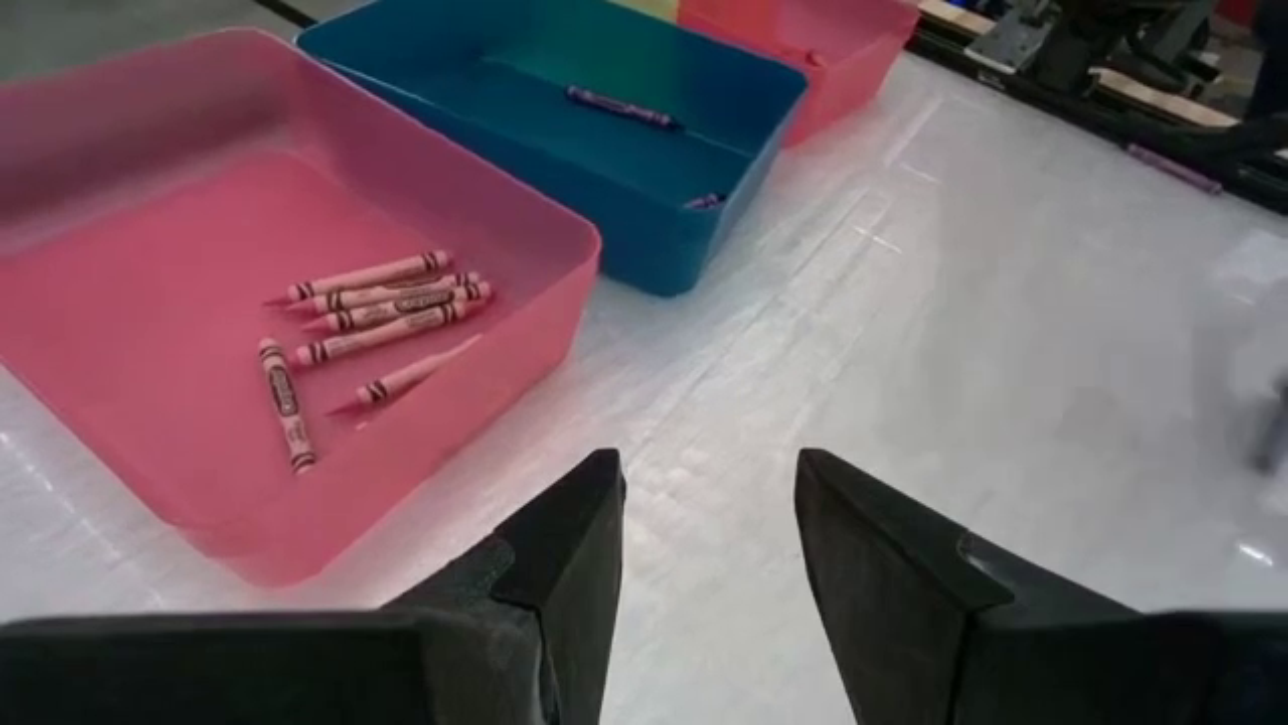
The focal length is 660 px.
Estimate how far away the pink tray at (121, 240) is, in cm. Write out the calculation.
True span: about 21.6 cm
Edge pixels: (127, 484), (361, 89)
Span in pixels = sqrt((361 - 127)^2 + (484 - 89)^2) = 459 px
Depth = focal length * true span / span in pixels = 660 * 21.6 / 459 = 31.1 cm
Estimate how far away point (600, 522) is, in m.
0.082
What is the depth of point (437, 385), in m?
0.225
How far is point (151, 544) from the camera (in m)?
0.232
